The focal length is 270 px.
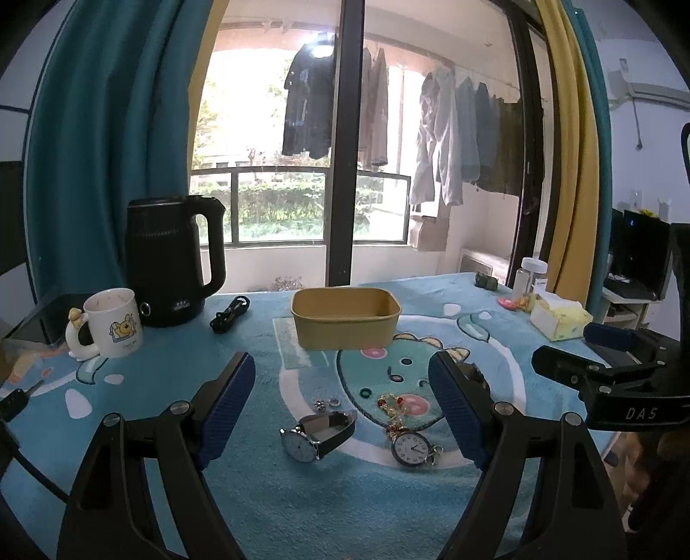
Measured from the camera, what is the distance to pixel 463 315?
0.477 m

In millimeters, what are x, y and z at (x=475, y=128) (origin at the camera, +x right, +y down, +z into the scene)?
(759, -873, 1189)

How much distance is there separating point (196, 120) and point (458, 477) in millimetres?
713

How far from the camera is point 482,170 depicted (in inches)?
49.48

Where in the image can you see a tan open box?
(346, 316)

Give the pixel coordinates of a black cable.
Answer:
(229, 313)

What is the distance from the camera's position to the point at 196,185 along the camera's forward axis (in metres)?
1.707

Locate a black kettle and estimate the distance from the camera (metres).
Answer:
(170, 261), 0.366 metres

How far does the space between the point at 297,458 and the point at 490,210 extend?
2709mm

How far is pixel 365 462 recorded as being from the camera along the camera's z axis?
199 millimetres

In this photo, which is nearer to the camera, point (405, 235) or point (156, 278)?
point (156, 278)

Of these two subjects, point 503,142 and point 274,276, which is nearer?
point 503,142

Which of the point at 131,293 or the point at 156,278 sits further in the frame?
the point at 156,278

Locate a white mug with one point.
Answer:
(113, 322)

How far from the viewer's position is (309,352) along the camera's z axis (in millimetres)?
369

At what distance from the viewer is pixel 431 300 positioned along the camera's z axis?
0.551 m

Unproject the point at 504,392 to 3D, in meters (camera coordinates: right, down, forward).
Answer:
(0.209, 0.142, 0.273)

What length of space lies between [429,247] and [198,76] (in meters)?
2.195

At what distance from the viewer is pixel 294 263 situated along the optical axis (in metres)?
2.029

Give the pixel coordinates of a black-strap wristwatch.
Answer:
[316, 434]

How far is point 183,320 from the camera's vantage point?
0.400 m

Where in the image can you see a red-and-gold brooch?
(391,404)

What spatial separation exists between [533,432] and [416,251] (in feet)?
7.648
